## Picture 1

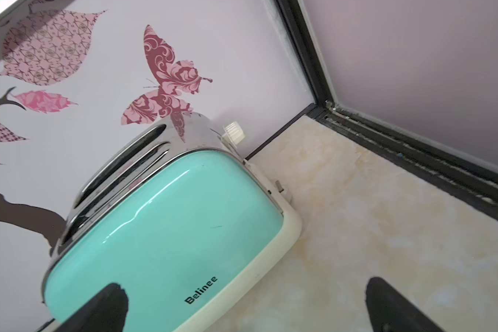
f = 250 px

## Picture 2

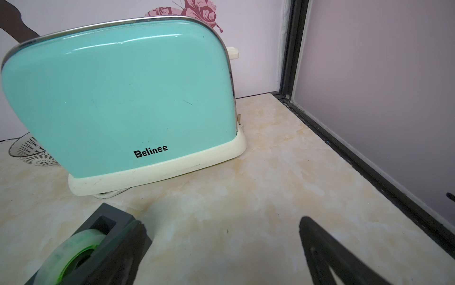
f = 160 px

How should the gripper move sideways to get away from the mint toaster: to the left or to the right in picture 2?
right

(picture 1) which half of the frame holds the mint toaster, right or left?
left

